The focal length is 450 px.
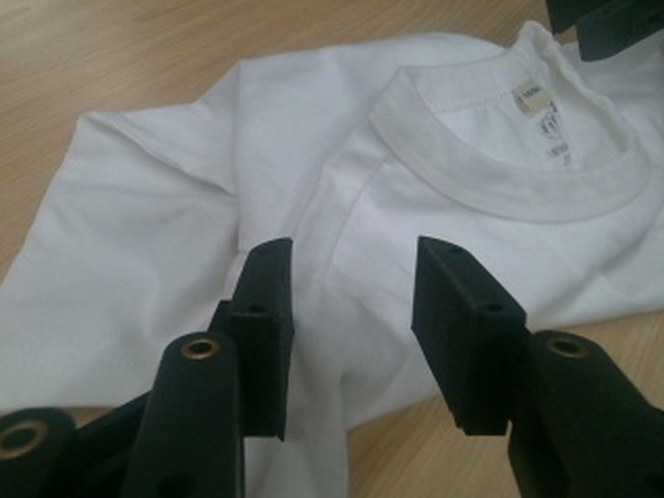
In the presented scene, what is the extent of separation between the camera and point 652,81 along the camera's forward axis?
278 millimetres

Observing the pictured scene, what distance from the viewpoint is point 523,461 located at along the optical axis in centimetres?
7.0

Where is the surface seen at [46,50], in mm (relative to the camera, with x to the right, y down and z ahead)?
(-153, -107, 231)

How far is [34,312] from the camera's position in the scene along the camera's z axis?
150mm

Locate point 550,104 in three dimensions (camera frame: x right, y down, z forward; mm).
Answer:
(110, -73, 231)

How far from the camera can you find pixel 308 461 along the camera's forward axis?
117 mm

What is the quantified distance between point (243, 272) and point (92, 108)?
0.567 feet

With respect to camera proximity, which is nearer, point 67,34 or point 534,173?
point 534,173

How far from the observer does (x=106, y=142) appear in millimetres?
199

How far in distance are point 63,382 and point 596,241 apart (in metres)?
0.205

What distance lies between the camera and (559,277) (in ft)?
0.583

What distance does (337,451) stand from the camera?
119mm

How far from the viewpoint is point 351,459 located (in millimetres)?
130

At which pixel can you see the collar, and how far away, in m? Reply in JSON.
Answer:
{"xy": [511, 181], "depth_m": 0.197}

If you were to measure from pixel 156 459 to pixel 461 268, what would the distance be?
63 mm

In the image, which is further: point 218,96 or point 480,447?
point 218,96

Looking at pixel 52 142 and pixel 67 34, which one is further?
pixel 67 34
